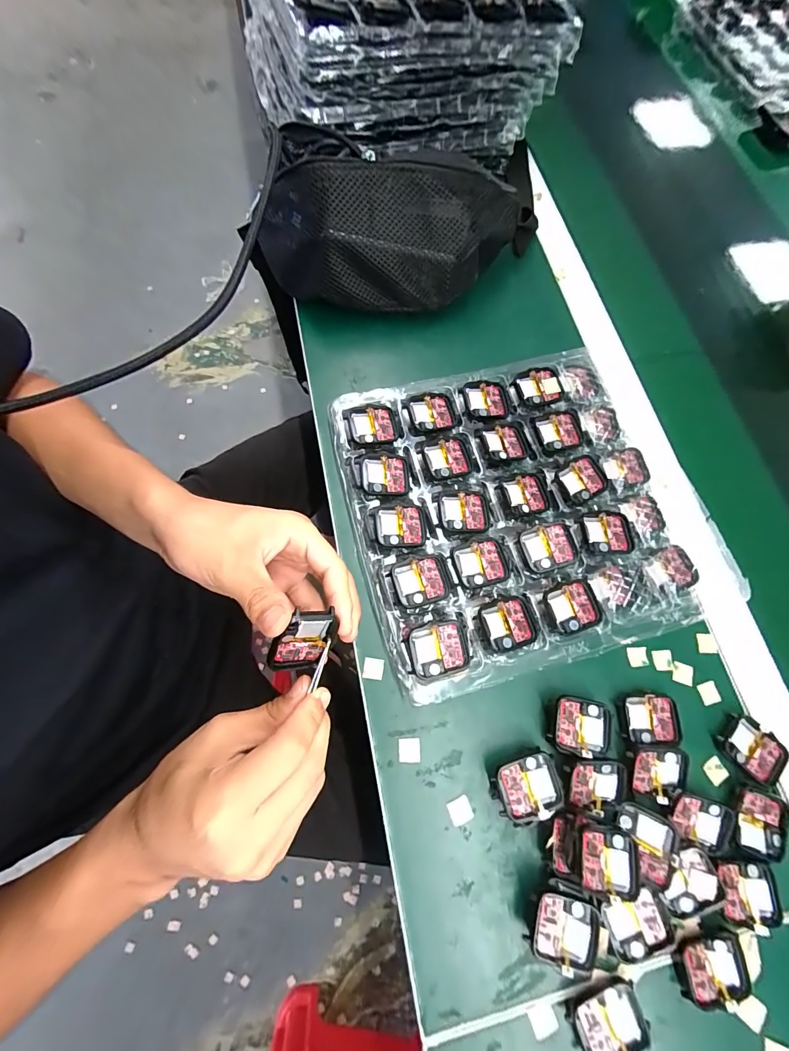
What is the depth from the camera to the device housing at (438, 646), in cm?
28.6
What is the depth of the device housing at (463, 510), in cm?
32.5
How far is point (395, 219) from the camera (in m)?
0.33
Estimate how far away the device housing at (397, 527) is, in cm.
31.8
